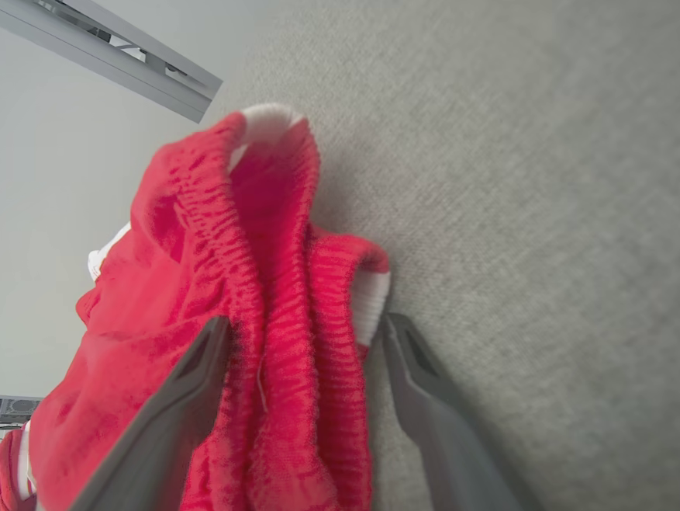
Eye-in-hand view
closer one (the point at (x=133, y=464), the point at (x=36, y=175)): The point at (x=133, y=464)
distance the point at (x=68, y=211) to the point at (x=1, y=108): 6.9 inches
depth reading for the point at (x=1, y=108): 18.1 inches
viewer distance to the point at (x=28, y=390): 35.5 inches
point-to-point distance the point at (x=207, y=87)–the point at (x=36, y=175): 11.3 inches
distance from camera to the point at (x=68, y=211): 23.2 inches
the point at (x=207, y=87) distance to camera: 21.2 inches
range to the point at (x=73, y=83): 18.5 inches
